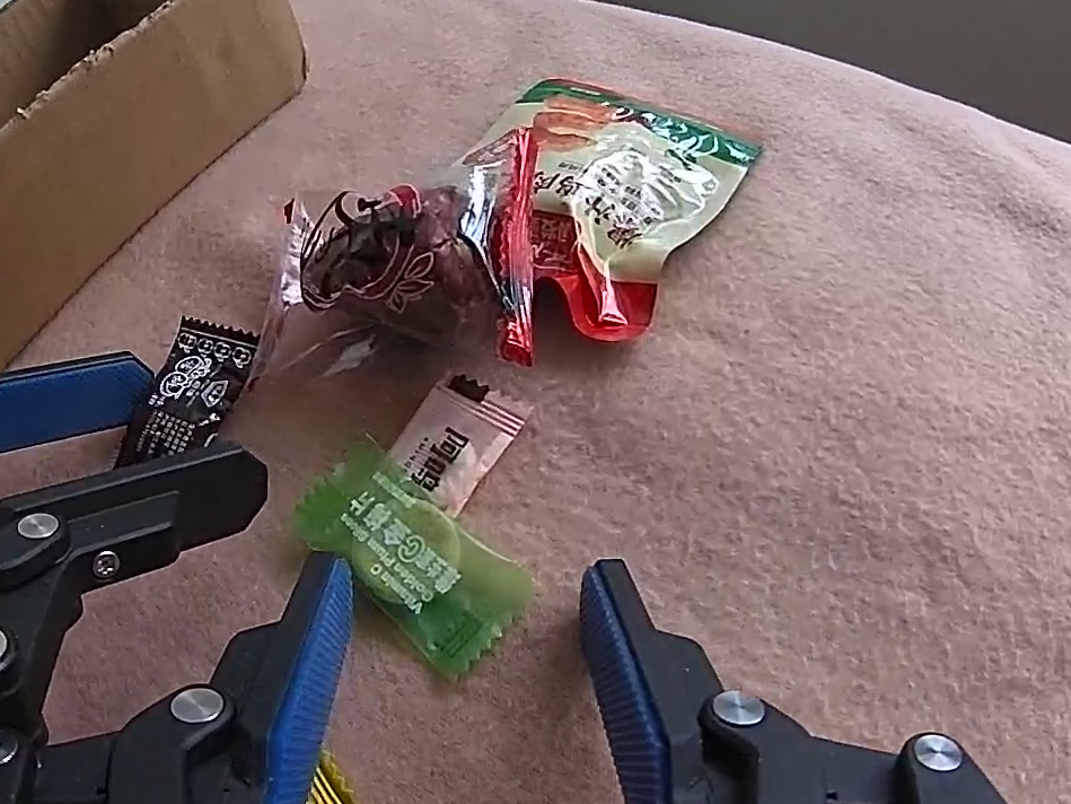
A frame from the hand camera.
> To find the green-and-red printed pouch in the image after spotting the green translucent candy wrapper, should I look left or right?
A. right
B. left
A.
> For a person facing the camera, which one is on their left, the green translucent candy wrapper or the green-and-red printed pouch?
A. the green-and-red printed pouch
B. the green translucent candy wrapper
A.
> A graduated filter darkens the photo progressively toward its bottom edge. Which of the green-and-red printed pouch or the pale pink sachet at <466, 439> gets darkened more?
A. the pale pink sachet
B. the green-and-red printed pouch
A.
